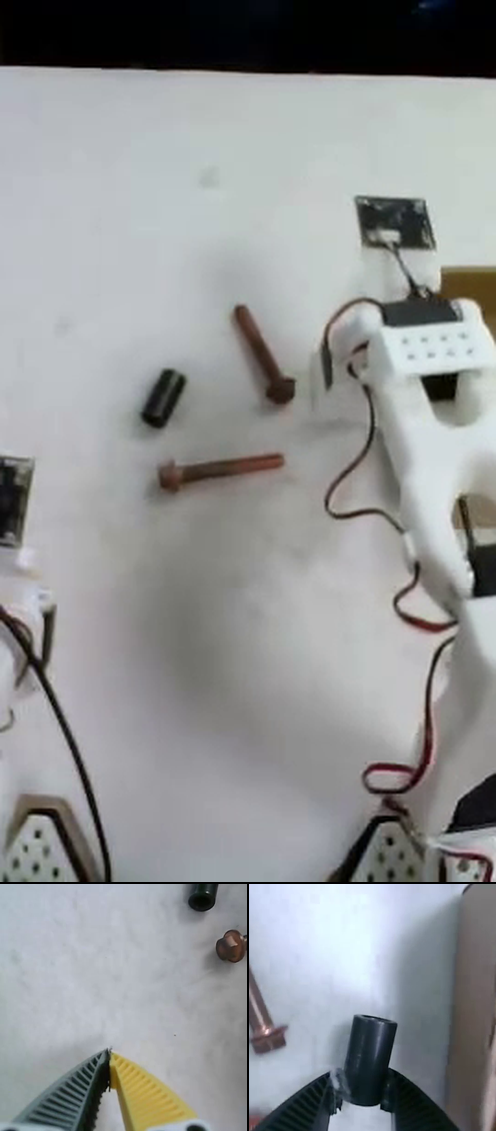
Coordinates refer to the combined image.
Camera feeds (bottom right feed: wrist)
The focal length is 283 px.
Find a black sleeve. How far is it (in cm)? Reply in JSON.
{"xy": [370, 1055], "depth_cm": 11.4}
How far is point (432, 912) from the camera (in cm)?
12.2
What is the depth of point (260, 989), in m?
0.132
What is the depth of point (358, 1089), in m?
0.117
